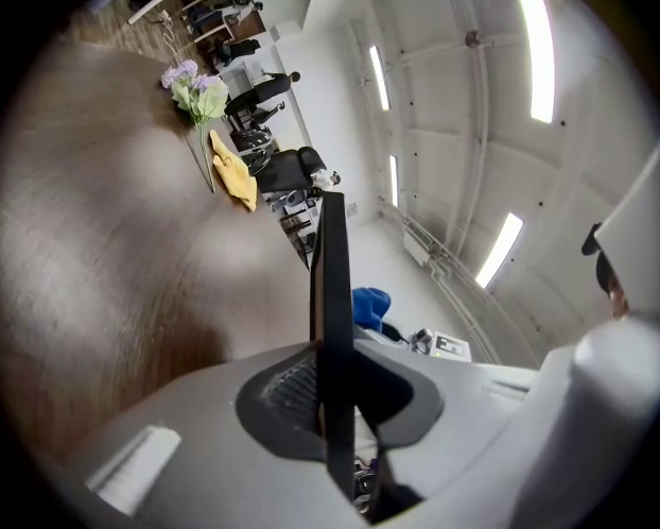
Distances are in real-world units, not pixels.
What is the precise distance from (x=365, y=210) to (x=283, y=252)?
201.56 inches

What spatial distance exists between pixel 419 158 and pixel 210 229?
4.25 meters

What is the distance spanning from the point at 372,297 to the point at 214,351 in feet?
0.79

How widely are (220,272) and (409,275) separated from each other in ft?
13.66

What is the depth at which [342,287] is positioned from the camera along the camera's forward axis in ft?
0.33

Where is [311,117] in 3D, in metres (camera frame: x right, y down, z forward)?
(-0.448, -3.547, 3.017)

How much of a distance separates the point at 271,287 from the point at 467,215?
359.2cm

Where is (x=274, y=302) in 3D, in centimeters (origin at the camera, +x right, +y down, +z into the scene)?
(-14.9, 10.1, 40.9)

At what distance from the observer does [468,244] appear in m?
2.65

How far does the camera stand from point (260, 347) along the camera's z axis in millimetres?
270

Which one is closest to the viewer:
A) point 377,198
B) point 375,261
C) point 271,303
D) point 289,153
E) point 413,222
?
point 271,303

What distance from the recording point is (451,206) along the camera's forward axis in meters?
2.77

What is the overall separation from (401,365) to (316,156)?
1.38 m

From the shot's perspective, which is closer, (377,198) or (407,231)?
(407,231)

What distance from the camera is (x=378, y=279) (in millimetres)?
3920

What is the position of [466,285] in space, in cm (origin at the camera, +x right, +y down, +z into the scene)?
(286.9, 44.1, 275.2)

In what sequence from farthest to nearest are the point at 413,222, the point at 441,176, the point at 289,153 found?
1. the point at 413,222
2. the point at 441,176
3. the point at 289,153

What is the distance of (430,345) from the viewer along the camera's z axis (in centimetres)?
21.1

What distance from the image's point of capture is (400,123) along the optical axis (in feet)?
8.49

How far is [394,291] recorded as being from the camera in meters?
3.61

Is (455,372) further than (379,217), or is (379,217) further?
(379,217)

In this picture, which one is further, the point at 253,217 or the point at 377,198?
the point at 377,198

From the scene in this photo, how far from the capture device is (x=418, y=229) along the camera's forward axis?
3.64 meters
